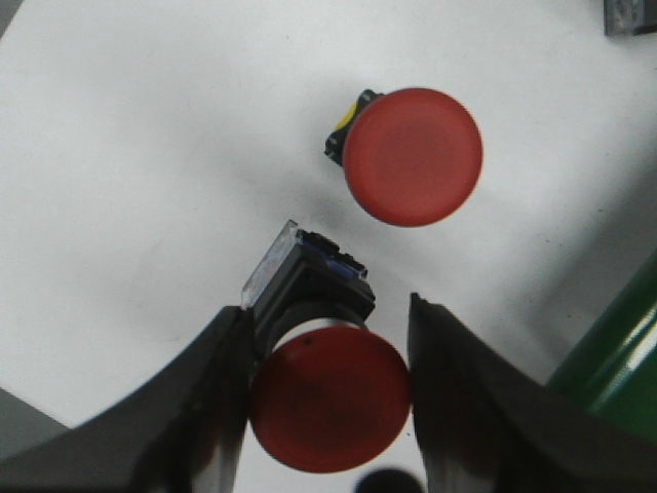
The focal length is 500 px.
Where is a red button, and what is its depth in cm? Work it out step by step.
Position in the image: (414, 153)
Edge pixels: (343, 157), (481, 157)
Apparent span = 481 - 343 = 138 px
Real span ≈ 3.8 cm
Depth = focal length × real span / apparent span = 500 × 3.8 / 138 = 13.8 cm
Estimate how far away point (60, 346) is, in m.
0.223
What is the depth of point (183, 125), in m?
0.207
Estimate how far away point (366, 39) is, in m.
0.203
